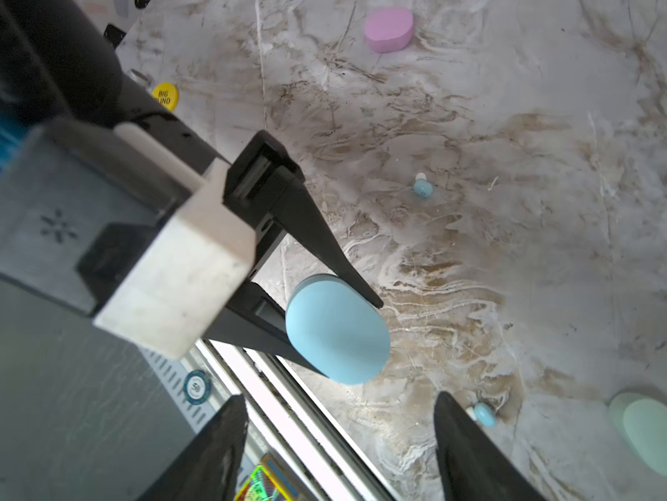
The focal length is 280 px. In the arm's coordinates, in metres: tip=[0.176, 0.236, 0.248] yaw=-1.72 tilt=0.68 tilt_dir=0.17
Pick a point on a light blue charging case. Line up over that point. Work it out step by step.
Light blue charging case: at (336, 327)
Where the gripper would land: (366, 373)
Offset right in the image: about -0.012 m
Offset up in the image: about 0.022 m
Image right, in the arm's axes = (cos(yaw), sin(yaw)) = (cos(-1.72), sin(-1.72)) = (-0.149, -0.989)
Image up, in the arm's axes = (-sin(yaw), cos(yaw)) = (0.989, -0.149)
Move = offset right * image right + offset up * image up = -0.012 * (-0.149, -0.989) + 0.022 * (0.989, -0.149) = (0.024, 0.009) m
Target = tip + move = (0.176, 0.236) + (0.024, 0.009) = (0.200, 0.245) m
Distance to move = sqrt(0.024^2 + 0.009^2) = 0.026 m
Lined up to begin with (within 0.02 m)? 0.026 >= 0.02, so no
